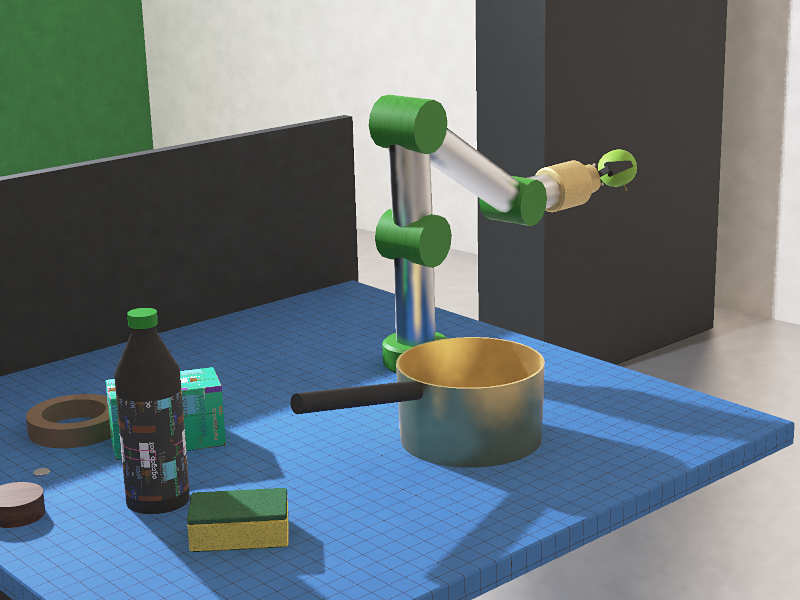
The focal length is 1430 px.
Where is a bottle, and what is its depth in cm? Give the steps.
Location: (151, 420)
Edges: (141, 308), (159, 513)
Size in pixels = sqrt((159 - 141)^2 + (513 - 308)^2) = 206 px
True size ≈ 21.8 cm
Depth = focal length * true size / size in pixels = 1430 * 21.8 / 206 = 151.3 cm
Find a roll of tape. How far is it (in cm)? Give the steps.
Location: (69, 432)
Edges: (27, 425), (108, 417)
Size in pixels = sqrt((108 - 27)^2 + (425 - 417)^2) = 81 px
True size ≈ 9.3 cm
Depth = focal length * true size / size in pixels = 1430 * 9.3 / 81 = 164.2 cm
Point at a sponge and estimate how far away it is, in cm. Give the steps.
Location: (238, 520)
Edges: (187, 522), (288, 517)
Size in pixels = sqrt((288 - 187)^2 + (522 - 517)^2) = 101 px
True size ≈ 9.9 cm
Depth = focal length * true size / size in pixels = 1430 * 9.9 / 101 = 140.2 cm
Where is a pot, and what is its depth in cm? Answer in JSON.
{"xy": [456, 412], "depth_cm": 157.2}
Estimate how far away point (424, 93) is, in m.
4.699
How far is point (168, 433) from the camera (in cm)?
148.2
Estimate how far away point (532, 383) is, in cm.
159.4
